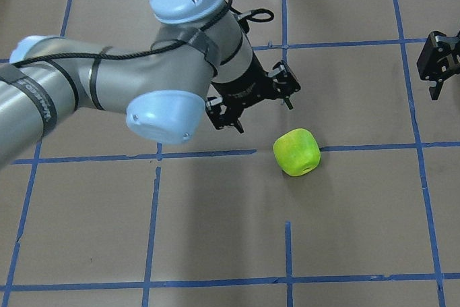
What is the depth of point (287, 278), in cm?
78.7
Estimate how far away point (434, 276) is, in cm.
77.6
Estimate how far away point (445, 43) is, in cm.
55.9
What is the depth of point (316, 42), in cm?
98.4
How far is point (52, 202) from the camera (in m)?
0.87
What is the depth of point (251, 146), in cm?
89.6
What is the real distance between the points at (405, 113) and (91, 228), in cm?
61.8
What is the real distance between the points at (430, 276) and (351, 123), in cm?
31.1
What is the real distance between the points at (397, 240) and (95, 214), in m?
0.54
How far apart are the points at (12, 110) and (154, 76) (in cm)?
13.8
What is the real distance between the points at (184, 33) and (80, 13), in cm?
66.5
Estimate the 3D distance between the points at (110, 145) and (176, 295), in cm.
32.1
